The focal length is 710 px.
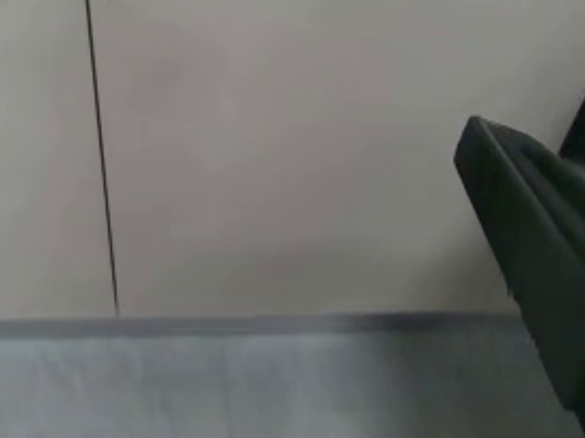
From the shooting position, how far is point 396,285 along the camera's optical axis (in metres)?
0.769

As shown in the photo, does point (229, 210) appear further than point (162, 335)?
No

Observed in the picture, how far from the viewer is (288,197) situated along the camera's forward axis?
2.128ft

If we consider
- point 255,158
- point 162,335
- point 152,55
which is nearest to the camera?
point 152,55

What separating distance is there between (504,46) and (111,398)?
0.528 metres

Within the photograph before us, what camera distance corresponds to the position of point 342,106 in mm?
581

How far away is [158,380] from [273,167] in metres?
0.318

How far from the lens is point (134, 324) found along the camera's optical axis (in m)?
0.818

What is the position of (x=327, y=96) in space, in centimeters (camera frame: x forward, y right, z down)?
(57.1, 2.5, -9.7)

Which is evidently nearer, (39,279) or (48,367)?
(39,279)

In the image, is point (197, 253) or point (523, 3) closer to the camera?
point (523, 3)

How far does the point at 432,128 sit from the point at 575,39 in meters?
0.120

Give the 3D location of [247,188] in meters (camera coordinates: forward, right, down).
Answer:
(0.631, -0.042, -0.027)

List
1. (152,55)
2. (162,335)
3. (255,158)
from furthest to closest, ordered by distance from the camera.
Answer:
1. (162,335)
2. (255,158)
3. (152,55)

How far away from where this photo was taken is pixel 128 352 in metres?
0.813

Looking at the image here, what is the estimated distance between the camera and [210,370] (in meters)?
0.815

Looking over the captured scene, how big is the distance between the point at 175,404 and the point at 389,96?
1.359 feet

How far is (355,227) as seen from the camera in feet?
2.276

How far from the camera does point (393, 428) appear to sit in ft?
2.637

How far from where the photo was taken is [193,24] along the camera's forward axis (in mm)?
499

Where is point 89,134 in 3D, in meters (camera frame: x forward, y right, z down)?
(0.553, -0.164, -0.068)

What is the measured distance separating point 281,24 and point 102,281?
0.323 meters

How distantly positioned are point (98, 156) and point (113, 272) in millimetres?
156
